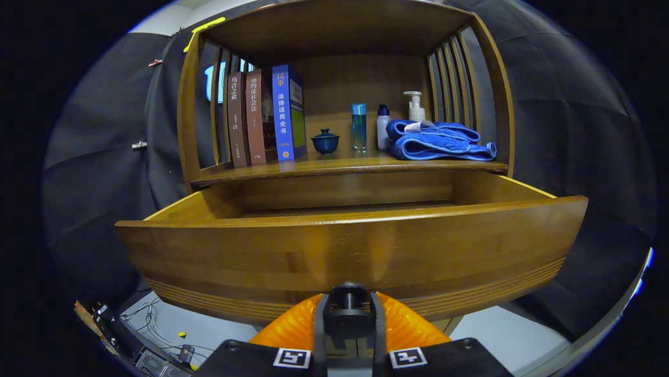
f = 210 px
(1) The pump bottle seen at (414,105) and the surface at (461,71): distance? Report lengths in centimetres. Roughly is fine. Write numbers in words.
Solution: seventeen centimetres
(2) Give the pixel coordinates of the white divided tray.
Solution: white divided tray not found
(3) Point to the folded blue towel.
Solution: (439,141)
